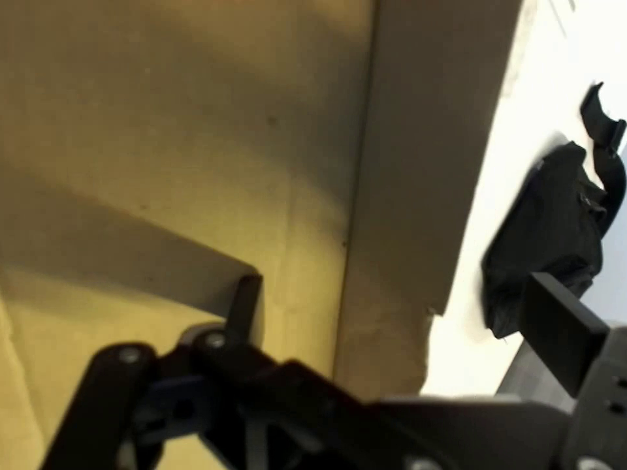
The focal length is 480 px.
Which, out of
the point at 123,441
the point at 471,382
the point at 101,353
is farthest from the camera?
the point at 471,382

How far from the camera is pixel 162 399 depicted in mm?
109

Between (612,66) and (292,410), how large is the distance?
69.7 cm

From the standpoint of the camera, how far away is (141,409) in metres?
0.099

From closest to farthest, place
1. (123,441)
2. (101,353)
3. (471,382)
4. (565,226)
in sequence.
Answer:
(123,441)
(101,353)
(565,226)
(471,382)

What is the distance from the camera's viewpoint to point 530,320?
0.513ft

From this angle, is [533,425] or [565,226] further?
[565,226]

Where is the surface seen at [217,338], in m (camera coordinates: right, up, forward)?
(-0.023, -0.025, 0.113)

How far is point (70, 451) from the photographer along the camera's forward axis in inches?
3.11

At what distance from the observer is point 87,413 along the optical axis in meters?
0.087

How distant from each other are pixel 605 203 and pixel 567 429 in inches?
33.21

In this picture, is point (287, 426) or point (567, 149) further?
point (567, 149)

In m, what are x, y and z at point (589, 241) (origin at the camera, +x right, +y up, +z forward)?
(0.325, -0.008, 0.576)

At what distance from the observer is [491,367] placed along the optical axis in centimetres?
86.7

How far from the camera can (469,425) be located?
91 millimetres

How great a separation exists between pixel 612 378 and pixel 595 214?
625 millimetres

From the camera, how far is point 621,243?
1427mm

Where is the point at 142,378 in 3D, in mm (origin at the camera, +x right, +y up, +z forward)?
(-36, -30, 98)

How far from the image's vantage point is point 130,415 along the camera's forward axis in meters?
0.089

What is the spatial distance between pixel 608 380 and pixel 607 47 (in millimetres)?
613

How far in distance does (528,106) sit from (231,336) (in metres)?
0.467

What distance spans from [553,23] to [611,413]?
18.20 inches

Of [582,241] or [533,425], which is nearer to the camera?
[533,425]
